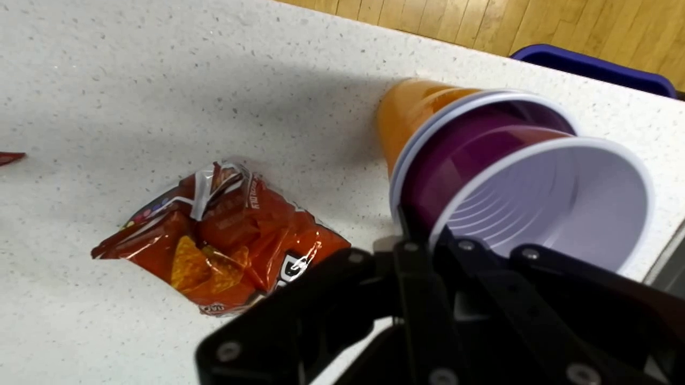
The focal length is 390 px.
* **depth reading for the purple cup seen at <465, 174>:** 13.7 centimetres
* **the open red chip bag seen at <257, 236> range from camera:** 24.3 centimetres
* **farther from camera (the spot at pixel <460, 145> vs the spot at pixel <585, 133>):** the spot at pixel <585, 133>
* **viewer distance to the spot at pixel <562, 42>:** 108.8 centimetres
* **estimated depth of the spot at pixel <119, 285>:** 32.2 centimetres
